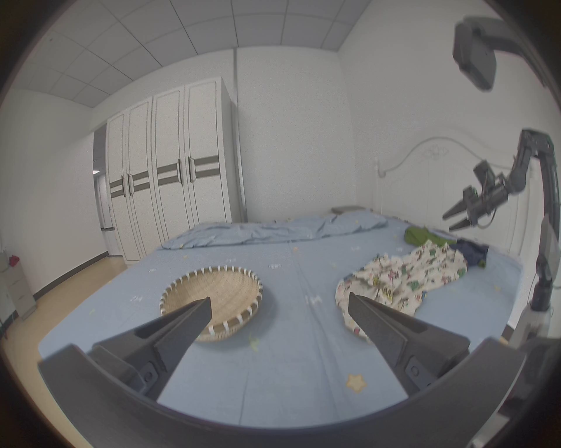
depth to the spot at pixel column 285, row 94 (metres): 1.62
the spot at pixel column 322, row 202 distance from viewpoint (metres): 1.98
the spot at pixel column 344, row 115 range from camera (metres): 1.73
